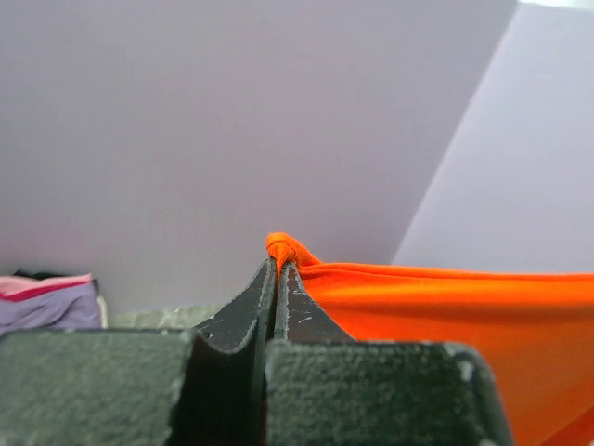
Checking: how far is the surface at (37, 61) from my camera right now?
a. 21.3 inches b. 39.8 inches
a
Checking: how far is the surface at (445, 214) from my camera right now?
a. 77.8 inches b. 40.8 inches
b
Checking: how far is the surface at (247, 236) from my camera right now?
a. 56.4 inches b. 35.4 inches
b
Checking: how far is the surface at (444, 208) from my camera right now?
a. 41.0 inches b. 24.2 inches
a
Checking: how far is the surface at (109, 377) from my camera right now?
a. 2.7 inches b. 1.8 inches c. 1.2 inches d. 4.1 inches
c
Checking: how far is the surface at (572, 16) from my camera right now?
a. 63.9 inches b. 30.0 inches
b
